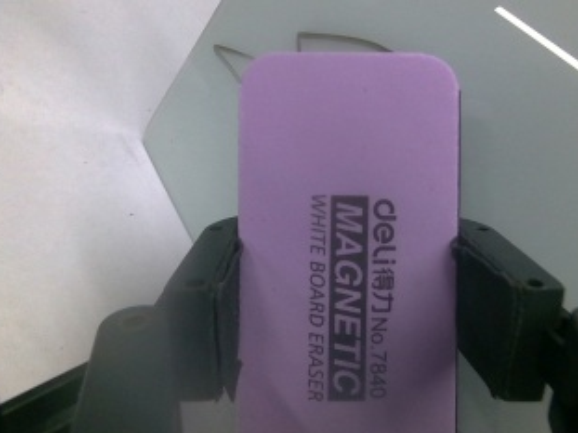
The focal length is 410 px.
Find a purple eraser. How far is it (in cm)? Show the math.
Position in the image: (350, 116)
Opposite edges: (245, 249), (451, 250)
Span in pixels = sqrt((451 - 245)**2 + (250 - 249)**2) = 206 px
True span ~ 4.0 cm
Distance from the camera = focal length * true span / span in pixels = 410 * 4.0 / 206 = 8.0 cm
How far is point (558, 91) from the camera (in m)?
0.10
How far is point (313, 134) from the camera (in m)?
0.08
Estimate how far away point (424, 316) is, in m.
0.08
